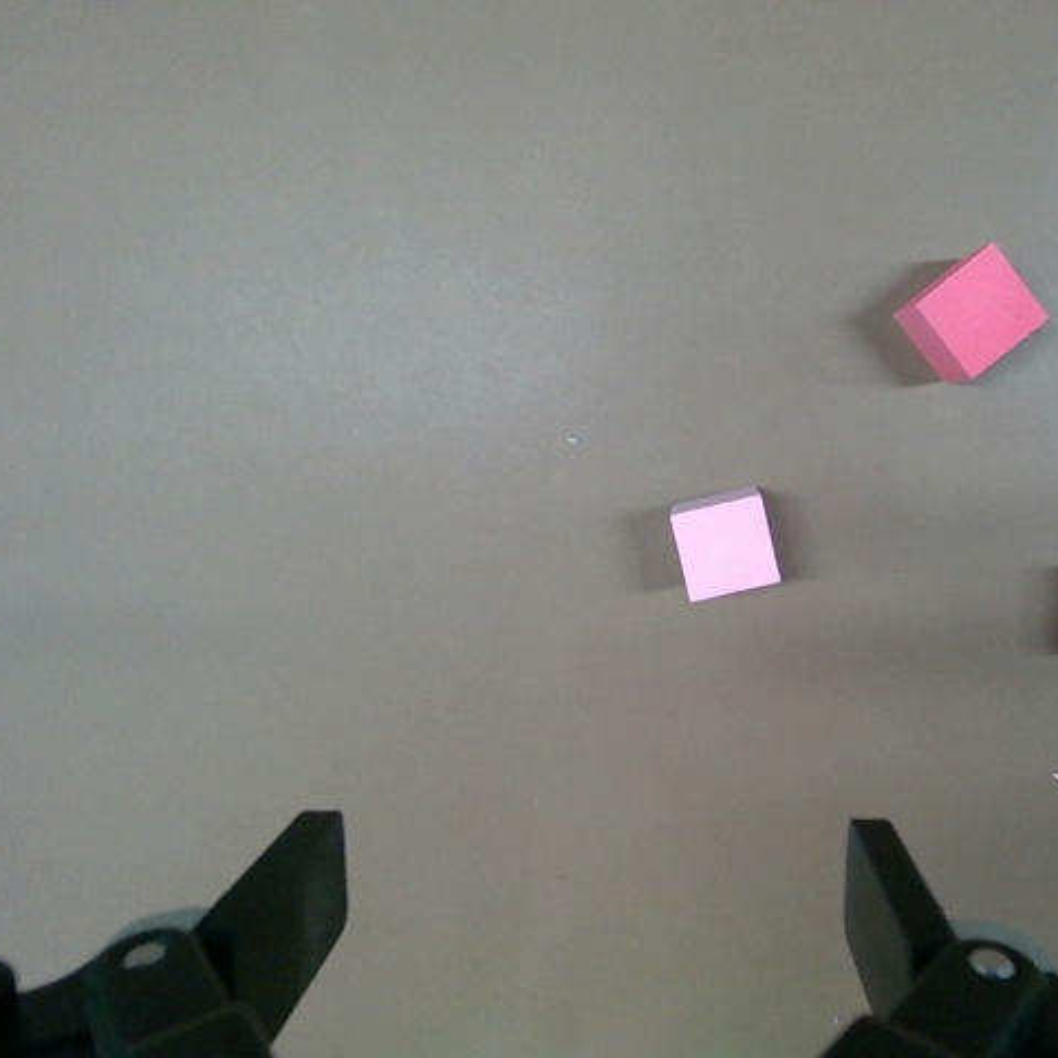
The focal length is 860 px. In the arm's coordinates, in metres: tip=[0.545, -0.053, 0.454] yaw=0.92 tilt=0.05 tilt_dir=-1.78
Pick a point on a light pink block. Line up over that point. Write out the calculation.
Light pink block: pixel (719, 530)
Going straight down, the gripper lands at: (668, 553)
Offset right in the picture ~ 0.035 m
Offset up in the picture ~ 0.023 m
Picture right, in the arm's axes = (cos(yaw), sin(yaw)) = (cos(0.92), sin(0.92)) = (0.606, 0.796)
Picture up, in the arm's axes = (-sin(yaw), cos(yaw)) = (-0.796, 0.606)
Move = offset right * picture right + offset up * picture up = 0.035 * (0.606, 0.796) + 0.023 * (-0.796, 0.606) = (0.003, 0.042) m
Target = tip + move = (0.545, -0.053) + (0.003, 0.042) = (0.548, -0.011) m
Length of the move = sqrt(0.003**2 + 0.042**2) = 0.042 m
Lined up already (within 0.02 m)? 0.042 >= 0.02, so no
